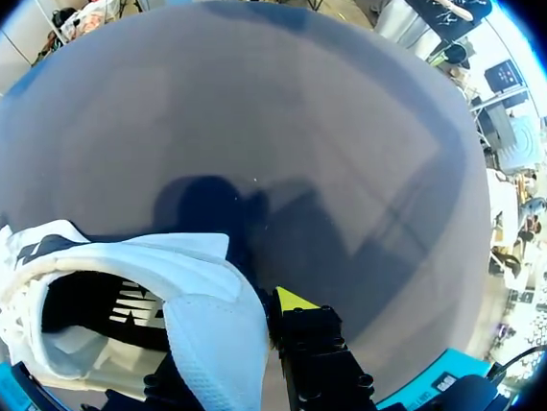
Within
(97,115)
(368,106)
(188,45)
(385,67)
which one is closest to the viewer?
(97,115)

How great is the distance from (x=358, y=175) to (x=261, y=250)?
0.377ft

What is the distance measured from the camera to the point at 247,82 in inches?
6.45

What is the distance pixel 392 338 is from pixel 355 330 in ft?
0.261

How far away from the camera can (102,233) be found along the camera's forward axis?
12.4 cm

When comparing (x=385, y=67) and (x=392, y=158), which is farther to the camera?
(x=385, y=67)

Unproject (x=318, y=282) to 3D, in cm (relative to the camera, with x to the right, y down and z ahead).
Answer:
(3.9, 6.6, 16.4)

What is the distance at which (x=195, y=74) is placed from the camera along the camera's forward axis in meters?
0.153

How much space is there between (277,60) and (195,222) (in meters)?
0.179

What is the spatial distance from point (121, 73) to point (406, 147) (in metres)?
0.338

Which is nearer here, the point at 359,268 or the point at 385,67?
the point at 359,268

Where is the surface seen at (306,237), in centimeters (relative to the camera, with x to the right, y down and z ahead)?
(2.7, 2.6, 16.5)

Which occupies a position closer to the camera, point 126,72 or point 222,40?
point 126,72

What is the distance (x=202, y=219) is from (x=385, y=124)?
22.1 cm

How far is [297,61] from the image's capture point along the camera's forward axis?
0.179 m

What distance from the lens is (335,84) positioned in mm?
188

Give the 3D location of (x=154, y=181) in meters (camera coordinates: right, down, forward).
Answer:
(-0.093, -0.020, 0.139)

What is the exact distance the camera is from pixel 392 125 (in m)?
0.204

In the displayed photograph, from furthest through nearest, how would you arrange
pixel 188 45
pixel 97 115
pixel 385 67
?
1. pixel 385 67
2. pixel 188 45
3. pixel 97 115

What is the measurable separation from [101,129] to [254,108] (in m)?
0.147

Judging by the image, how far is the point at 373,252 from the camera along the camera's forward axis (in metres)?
0.181

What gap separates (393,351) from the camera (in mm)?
186

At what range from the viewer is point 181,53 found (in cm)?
15.1
